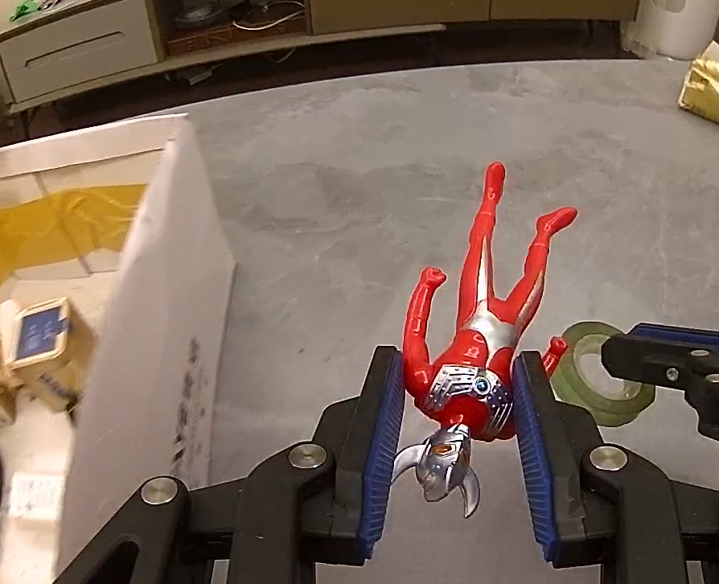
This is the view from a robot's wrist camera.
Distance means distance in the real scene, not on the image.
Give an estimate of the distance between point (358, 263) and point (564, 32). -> I get 1811 mm.
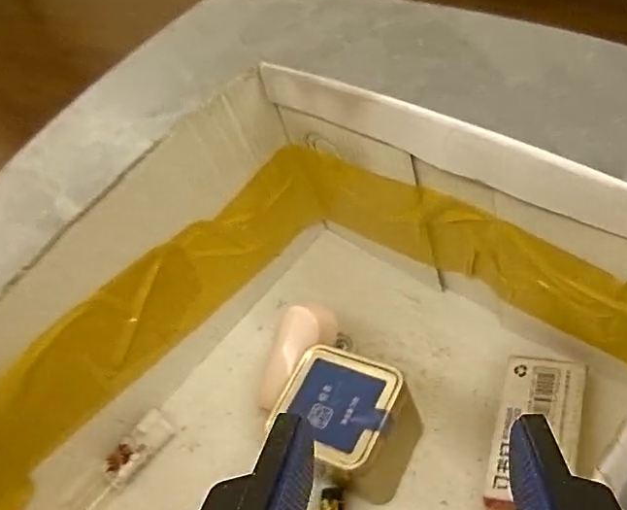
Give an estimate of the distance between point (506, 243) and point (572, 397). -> I get 75 mm.
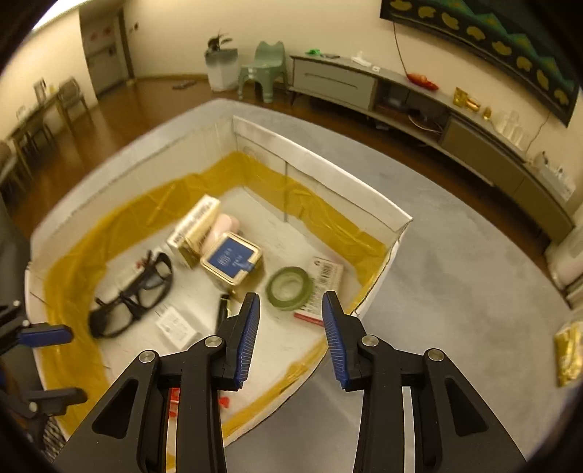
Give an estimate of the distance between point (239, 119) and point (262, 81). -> I get 1686 mm.
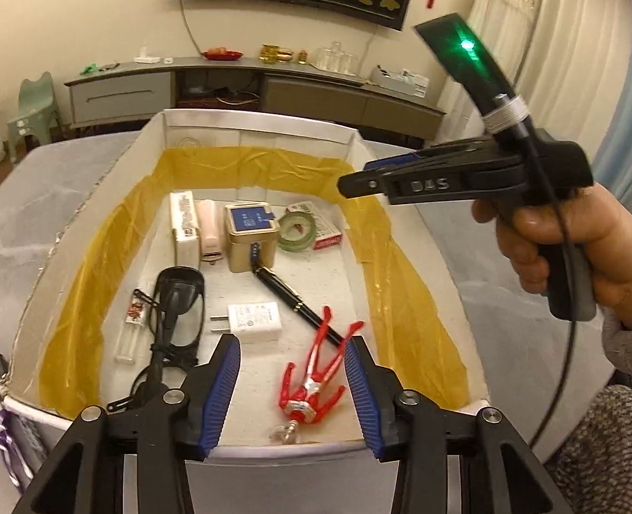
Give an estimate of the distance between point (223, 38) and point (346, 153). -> I get 1612 mm.
